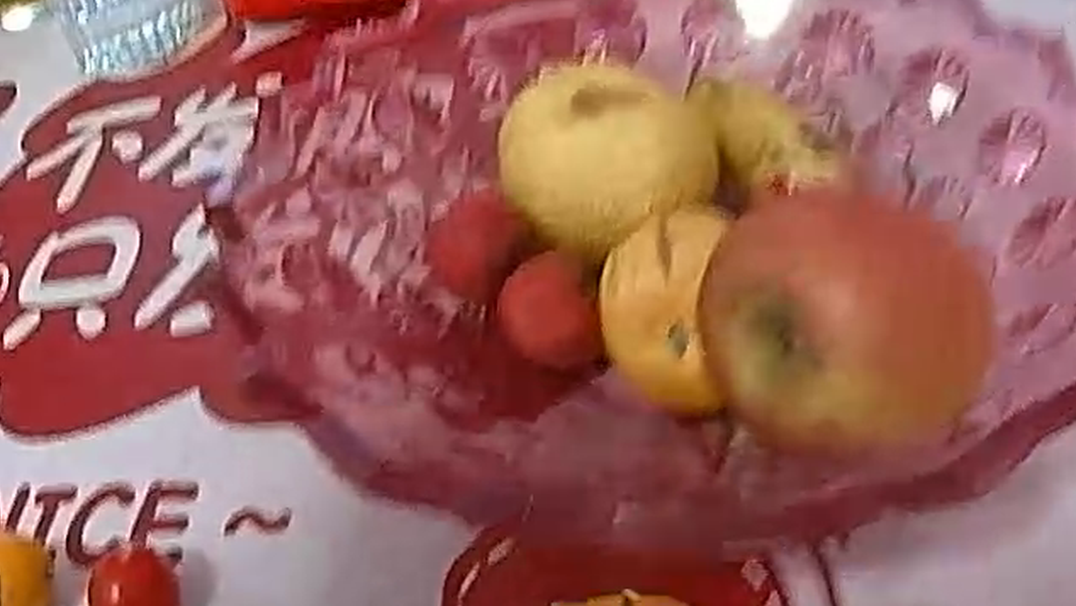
(1) If you stood beside the camera facing the same way as the lens, which side is the red apple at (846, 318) on, right or left?
Solution: Right
(2) To slide the red apple toward the centre of the photo, which side of it should I push, right or left?
Solution: Right
(3) Suppose the bowl at (958, 111) gets nudged to the right in the picture; would it end up more centred?
Solution: No
